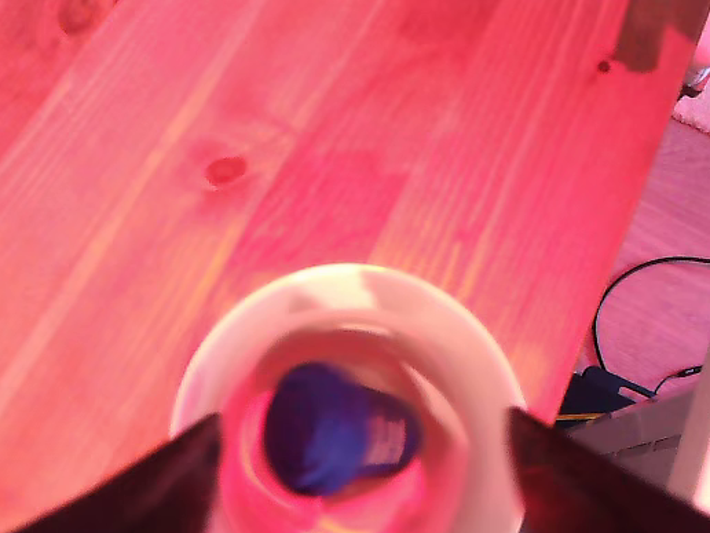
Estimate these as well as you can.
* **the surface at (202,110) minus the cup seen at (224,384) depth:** 96 mm
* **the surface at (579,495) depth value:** 93 mm
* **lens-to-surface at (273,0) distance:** 266 mm
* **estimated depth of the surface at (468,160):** 253 mm
